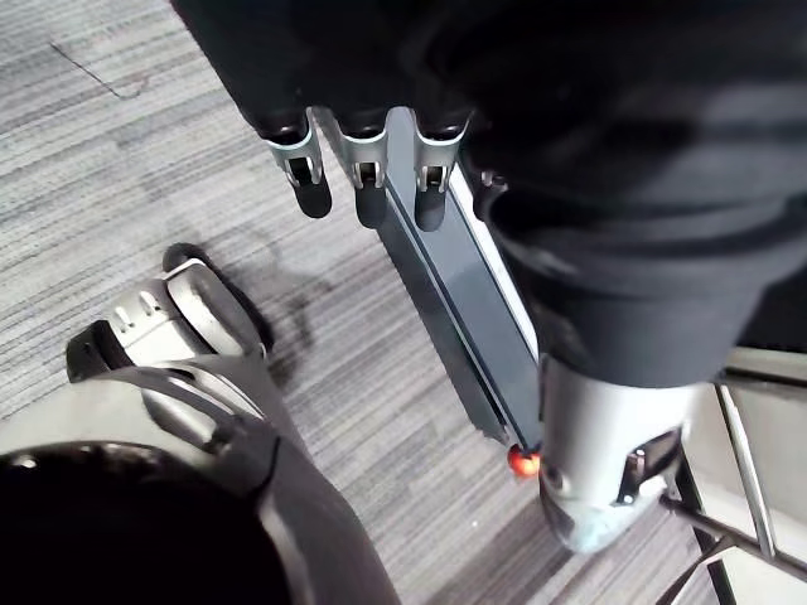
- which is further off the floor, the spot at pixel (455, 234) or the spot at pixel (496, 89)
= spot at pixel (496, 89)
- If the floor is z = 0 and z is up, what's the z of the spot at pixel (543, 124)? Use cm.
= 56.1
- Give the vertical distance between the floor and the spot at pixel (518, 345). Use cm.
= 14.5
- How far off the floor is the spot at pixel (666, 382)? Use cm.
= 55.4
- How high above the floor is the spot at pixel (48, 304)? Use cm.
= 0.0
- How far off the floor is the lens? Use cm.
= 60.8
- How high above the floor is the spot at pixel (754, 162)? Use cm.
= 57.7
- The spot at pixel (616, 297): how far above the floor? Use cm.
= 55.8
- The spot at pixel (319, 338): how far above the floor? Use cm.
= 0.0
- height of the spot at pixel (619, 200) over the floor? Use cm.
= 56.6
